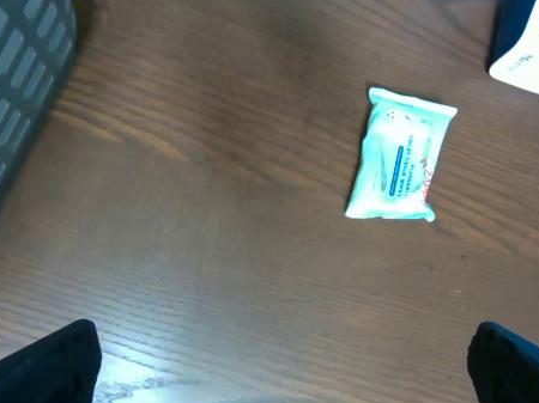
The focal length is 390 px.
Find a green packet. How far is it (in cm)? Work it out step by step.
Position in the image: (411, 120)
Edges: (390, 218), (414, 97)
Apparent size = √((414 − 390)² + (218 − 97)²) = 123 px
Actual size ≈ 12.2 cm
Depth = focal length × actual size ÷ apparent size = 390 × 12.2 ÷ 123 = 38.7 cm
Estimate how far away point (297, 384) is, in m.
0.356
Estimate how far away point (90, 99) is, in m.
0.336
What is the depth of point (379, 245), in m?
0.386
